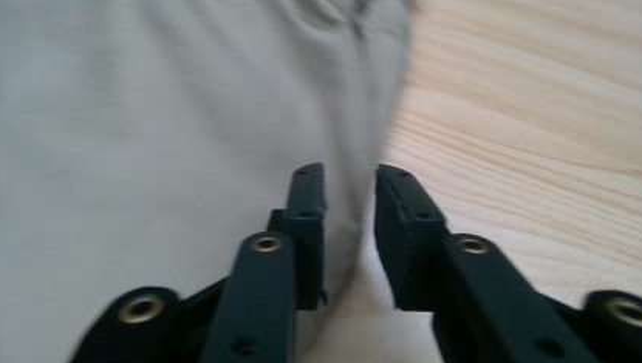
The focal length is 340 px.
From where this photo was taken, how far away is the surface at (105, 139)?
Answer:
14.6 centimetres.
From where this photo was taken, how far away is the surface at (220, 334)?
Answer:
5.1 centimetres.
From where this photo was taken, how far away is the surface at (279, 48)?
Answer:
18.0 centimetres.
